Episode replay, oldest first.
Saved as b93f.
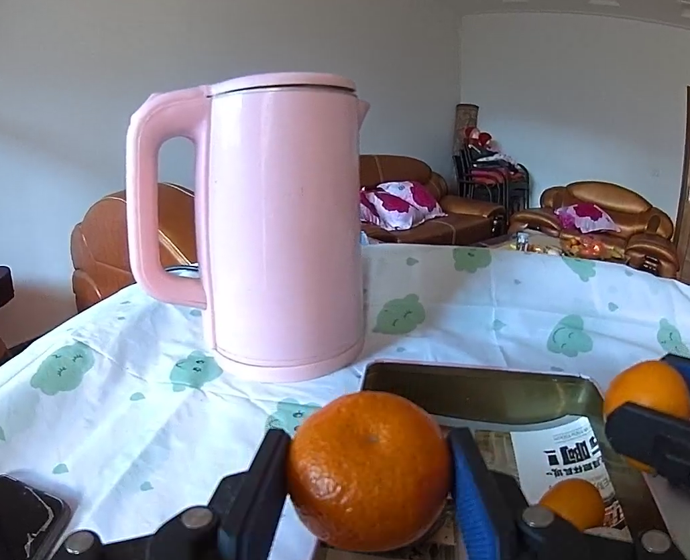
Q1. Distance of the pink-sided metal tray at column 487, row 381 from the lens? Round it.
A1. 9 inches

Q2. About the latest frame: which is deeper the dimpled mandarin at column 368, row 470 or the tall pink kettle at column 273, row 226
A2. The tall pink kettle

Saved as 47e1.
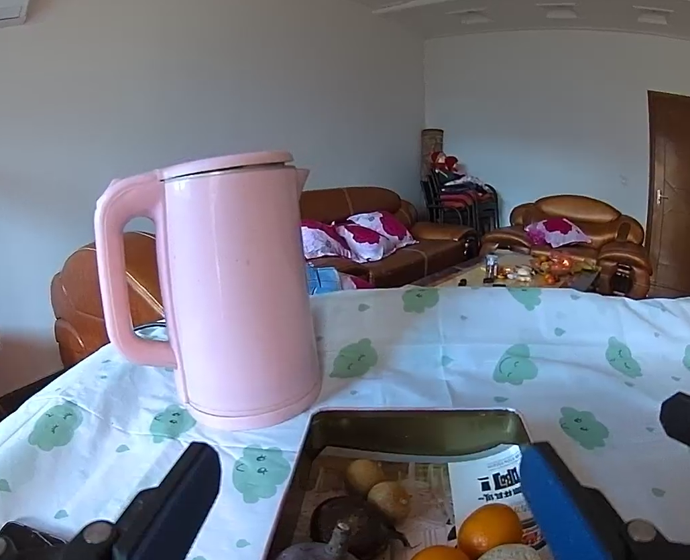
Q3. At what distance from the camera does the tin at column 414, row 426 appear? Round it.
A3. 11 inches

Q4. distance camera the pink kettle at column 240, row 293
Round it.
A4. 13 inches

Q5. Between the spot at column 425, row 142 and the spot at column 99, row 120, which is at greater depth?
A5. The spot at column 425, row 142

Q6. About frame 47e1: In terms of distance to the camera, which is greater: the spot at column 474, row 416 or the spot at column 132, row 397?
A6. The spot at column 132, row 397

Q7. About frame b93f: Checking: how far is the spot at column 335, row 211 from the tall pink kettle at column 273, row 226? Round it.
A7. 2 inches

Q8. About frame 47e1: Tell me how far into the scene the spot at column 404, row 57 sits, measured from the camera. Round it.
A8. 164 inches

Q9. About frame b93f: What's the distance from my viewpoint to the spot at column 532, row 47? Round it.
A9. 146 inches

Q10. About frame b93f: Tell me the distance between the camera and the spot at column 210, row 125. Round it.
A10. 11 inches

